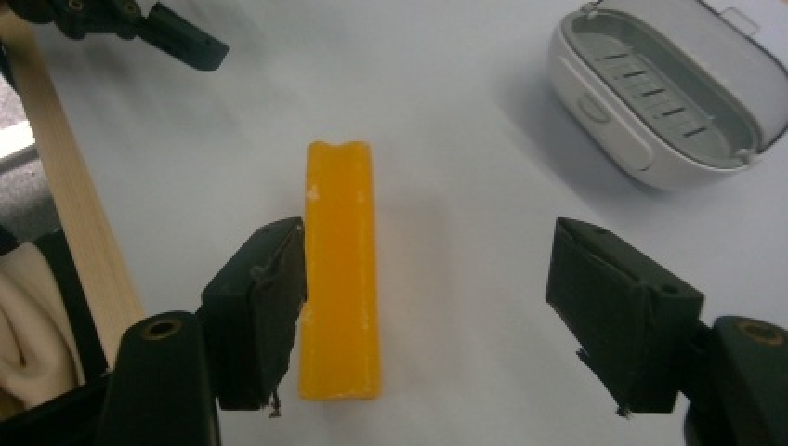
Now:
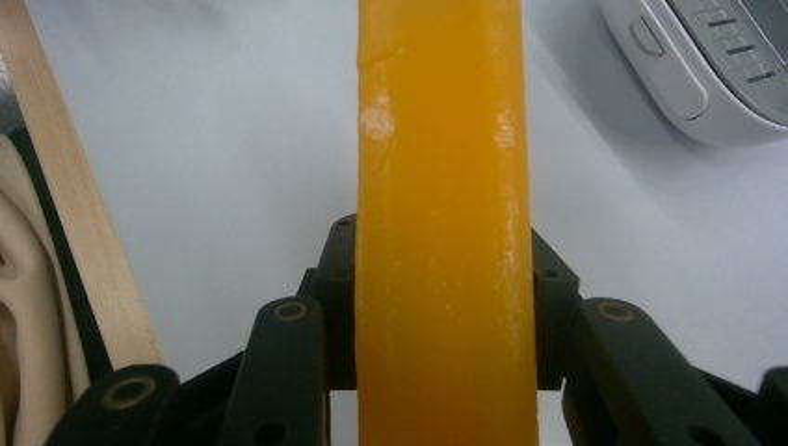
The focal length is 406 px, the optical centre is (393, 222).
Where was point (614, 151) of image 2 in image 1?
[586, 203]
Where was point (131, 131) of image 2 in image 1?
[158, 224]
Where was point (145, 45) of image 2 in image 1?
[170, 151]
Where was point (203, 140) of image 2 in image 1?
[223, 227]
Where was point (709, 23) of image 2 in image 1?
[643, 93]
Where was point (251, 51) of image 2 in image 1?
[262, 147]
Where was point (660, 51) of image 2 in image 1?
[606, 118]
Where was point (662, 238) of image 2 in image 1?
hidden
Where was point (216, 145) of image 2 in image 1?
[234, 231]
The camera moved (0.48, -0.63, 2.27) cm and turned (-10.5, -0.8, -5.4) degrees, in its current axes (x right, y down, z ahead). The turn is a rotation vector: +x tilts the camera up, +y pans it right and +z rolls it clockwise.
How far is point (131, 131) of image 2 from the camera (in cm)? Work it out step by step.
Same point in image 1: (158, 224)
Lens distortion: small
Without the rotation = (158, 224) rotated by (10.5, 0.8, 5.4) degrees = (165, 127)
Parallax in x = 165 - 131 = 34 px
Pixels from centre = 165 - 393 = -228 px
Depth = (focal length * move right - pixels from centre * move ahead) / parallax = (406 * 0.48 - (-228) * 2.27) / 34 = (194.88 - (-517.56)) / 34 = 712.44 / 34 = 21.0 cm
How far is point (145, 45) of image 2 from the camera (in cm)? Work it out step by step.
Same point in image 1: (170, 151)
Lens distortion: small
Without the rotation = (170, 151) rotated by (10.5, 0.8, 5.4) degrees = (177, 50)
Parallax in x = 177 - 145 = 32 px
Pixels from centre = 177 - 393 = -216 px
Depth = (focal length * move right - pixels from centre * move ahead) / parallax = (406 * 0.48 - (-216) * 2.27) / 32 = (194.88 - (-490.32)) / 32 = 685.2 / 32 = 21.4 cm
